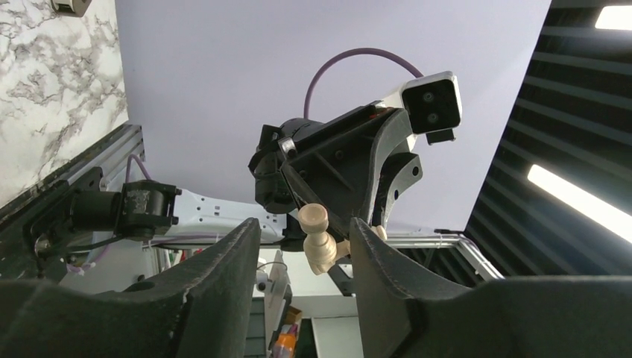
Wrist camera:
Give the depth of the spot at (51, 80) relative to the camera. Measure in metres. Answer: Close to 0.43 m.
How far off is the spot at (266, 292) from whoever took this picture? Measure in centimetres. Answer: The depth is 99 cm.
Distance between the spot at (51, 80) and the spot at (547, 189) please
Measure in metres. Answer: approx 2.32 m
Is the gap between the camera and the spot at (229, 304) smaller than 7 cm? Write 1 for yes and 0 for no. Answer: 0
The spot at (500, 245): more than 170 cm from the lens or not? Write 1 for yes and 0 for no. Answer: 1
